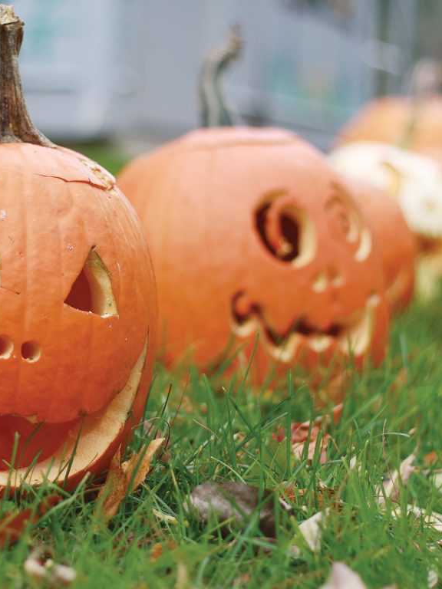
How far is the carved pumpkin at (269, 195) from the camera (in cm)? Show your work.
Endpoints: (235, 28), (315, 373)
Physical size ≈ 34.0 cm
Size in the image = √((315 - 235)² + (373 - 28)²) = 354 px
Focal length ≈ 1080 px
Depth = focal length × physical size / size in the image = 1080 × 34.0 / 354 = 103.7 cm
